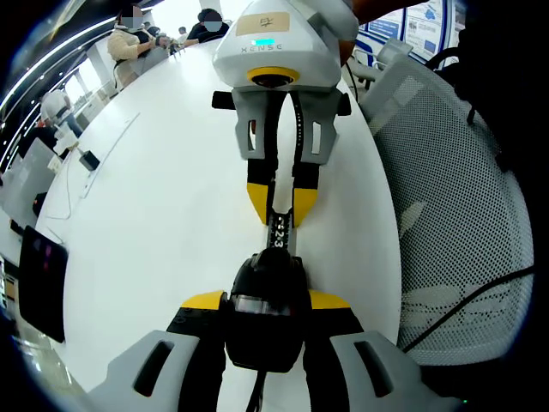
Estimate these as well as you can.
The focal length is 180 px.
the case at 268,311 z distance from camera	0.075 m
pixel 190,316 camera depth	0.072 m
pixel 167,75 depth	0.561 m
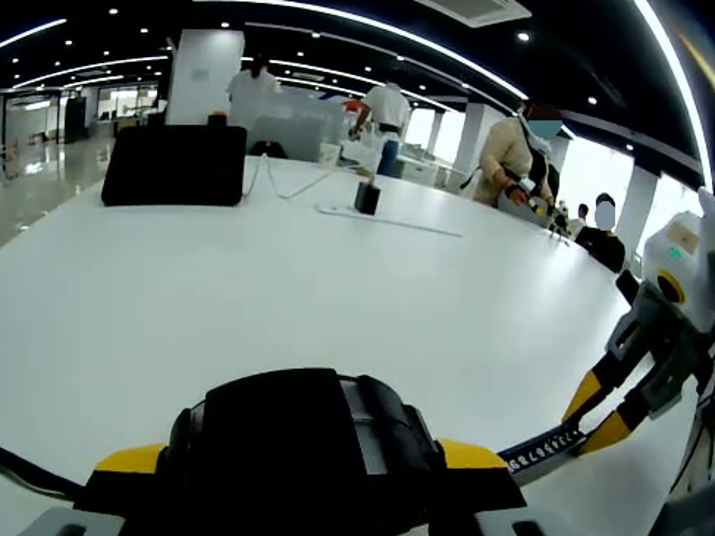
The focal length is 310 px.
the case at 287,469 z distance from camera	0.056 m
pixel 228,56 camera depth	3.672 m
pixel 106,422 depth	0.113 m
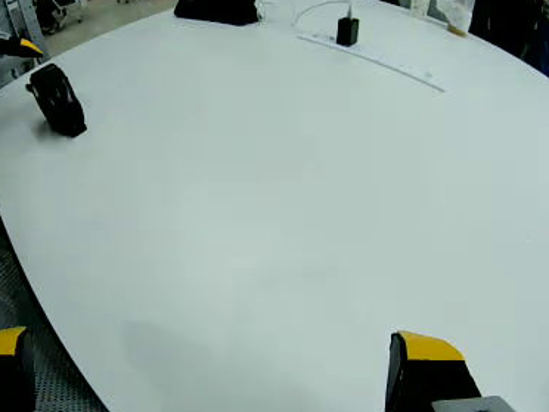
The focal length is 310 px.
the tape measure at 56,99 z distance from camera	0.311 m
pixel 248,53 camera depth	0.480 m
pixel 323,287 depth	0.230 m
